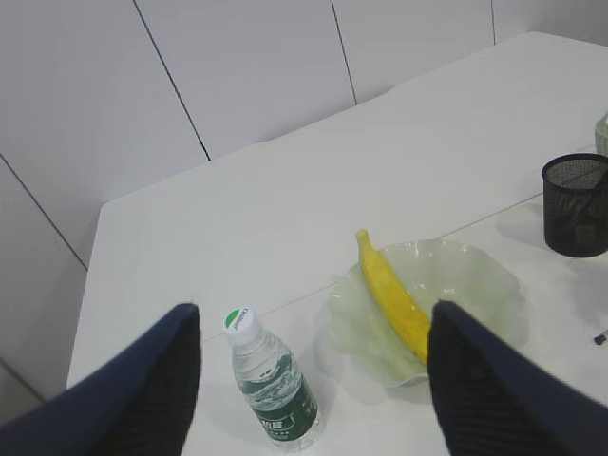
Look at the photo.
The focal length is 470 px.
Where does the bottle sit, left or right, with respect to the gripper?
A. left
B. right
A
If we only count the gripper's forward direction, how far is the bottle from the fingertips?
A. 1100 millimetres
B. 515 millimetres
C. 241 millimetres
C
